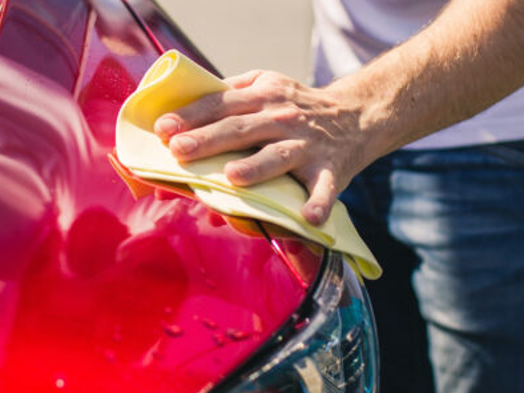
Query: Find the depth of the blue jeans at 490,352. In meters, please. Return JSON.
Result: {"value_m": 2.36}
Query: If I'm looking through this camera, how far away is the yellow microfiber cloth at 208,172 (meters)? Return JSON.
Result: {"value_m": 1.82}
